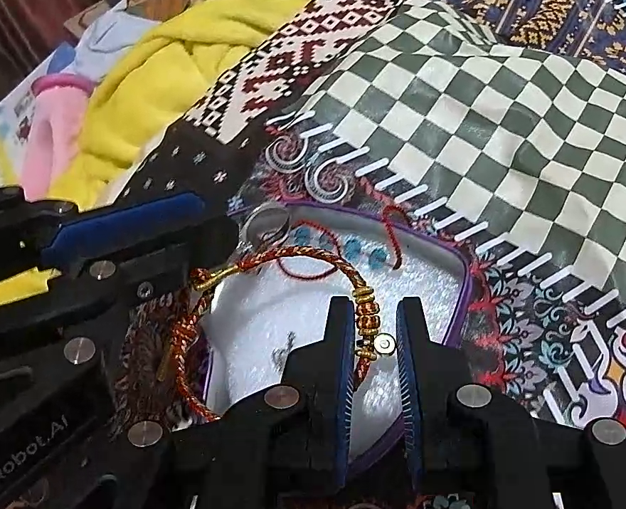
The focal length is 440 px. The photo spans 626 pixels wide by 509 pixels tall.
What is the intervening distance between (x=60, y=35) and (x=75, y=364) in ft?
5.377

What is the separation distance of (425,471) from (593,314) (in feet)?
0.353

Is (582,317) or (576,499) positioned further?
(582,317)

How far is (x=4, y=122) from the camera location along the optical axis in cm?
63.5

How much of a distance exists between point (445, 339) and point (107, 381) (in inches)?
3.76

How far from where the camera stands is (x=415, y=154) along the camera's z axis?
0.183 meters

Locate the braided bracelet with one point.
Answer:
(268, 264)

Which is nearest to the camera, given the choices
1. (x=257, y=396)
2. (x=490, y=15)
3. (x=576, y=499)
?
(x=576, y=499)

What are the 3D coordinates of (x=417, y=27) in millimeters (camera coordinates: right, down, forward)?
(53, -119, 205)

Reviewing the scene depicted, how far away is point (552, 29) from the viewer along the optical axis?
26.4cm

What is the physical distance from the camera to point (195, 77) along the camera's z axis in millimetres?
316

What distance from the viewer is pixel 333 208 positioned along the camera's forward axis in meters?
0.158

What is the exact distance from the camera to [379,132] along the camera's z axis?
187mm

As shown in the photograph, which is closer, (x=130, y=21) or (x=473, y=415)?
(x=473, y=415)

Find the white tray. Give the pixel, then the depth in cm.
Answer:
[439,296], 13.6 cm

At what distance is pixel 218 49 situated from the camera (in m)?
0.317

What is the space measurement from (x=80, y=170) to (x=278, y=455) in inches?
14.42

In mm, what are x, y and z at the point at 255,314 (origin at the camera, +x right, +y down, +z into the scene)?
(-20, 21, 151)

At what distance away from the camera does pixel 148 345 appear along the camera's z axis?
0.627ft
